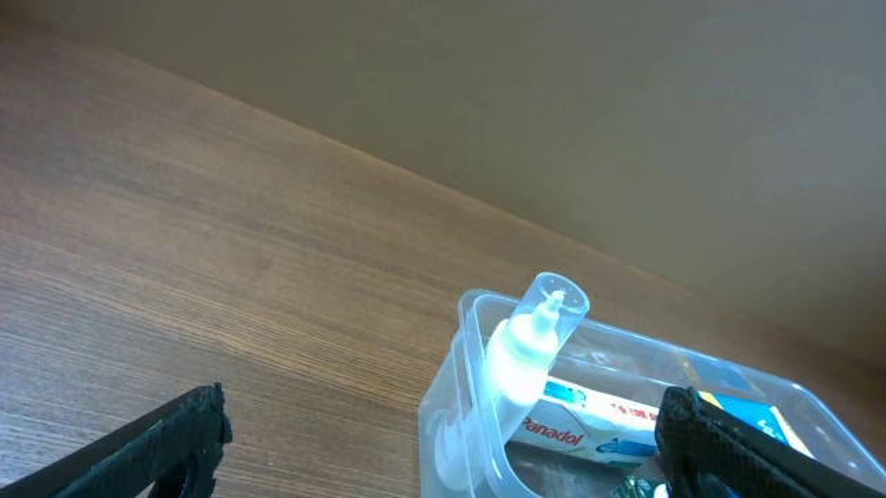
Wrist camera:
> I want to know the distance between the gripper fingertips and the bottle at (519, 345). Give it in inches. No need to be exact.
roughly 5 in
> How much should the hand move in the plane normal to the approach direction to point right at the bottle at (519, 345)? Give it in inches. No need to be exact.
2 in right, 3 in down
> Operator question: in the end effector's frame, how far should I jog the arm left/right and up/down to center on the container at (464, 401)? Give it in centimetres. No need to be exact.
1 cm right, 10 cm down
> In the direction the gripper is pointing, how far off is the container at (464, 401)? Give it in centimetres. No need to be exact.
roughly 10 cm
